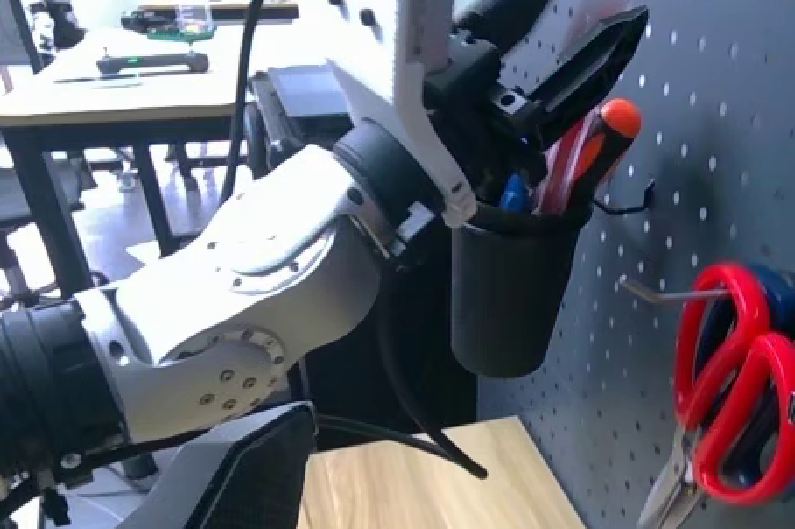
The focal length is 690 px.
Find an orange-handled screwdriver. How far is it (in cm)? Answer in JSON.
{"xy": [615, 126], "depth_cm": 32.2}
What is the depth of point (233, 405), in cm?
27.2
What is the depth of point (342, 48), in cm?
22.9
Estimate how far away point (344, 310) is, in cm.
26.8
